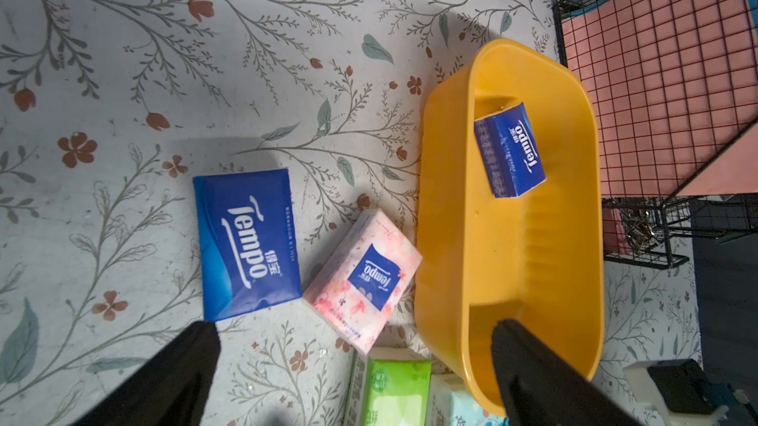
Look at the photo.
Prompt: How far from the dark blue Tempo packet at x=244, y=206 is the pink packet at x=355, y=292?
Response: 85 millimeters

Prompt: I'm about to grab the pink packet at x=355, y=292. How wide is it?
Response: 72 millimeters

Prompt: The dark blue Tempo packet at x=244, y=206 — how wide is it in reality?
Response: 50 millimeters

